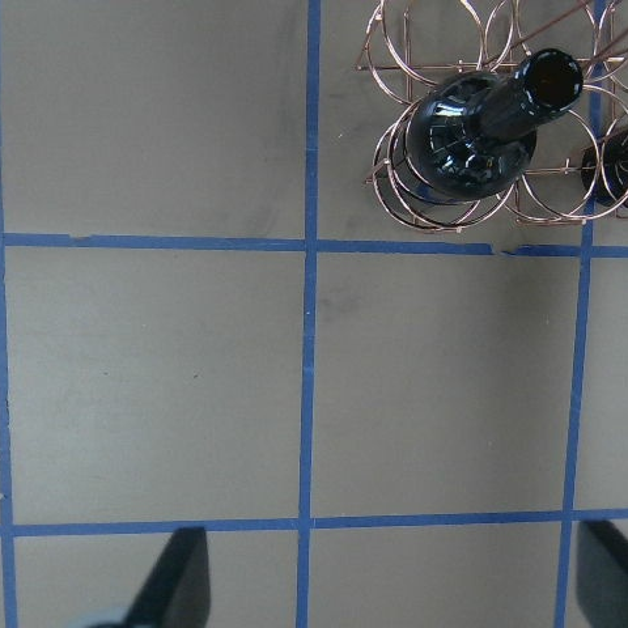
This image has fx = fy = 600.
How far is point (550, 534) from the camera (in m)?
0.551
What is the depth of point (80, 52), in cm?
46.2
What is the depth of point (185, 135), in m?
0.477
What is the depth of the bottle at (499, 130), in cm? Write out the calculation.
Actual span ≈ 6.5 cm
Endpoints: (438, 86), (532, 155)
Span in the image = sqrt((532 - 438)^2 + (155 - 86)^2) = 117 px
Distance from the camera = focal length * actual span / span in the image = 600 * 6.5 / 117 = 33.3 cm
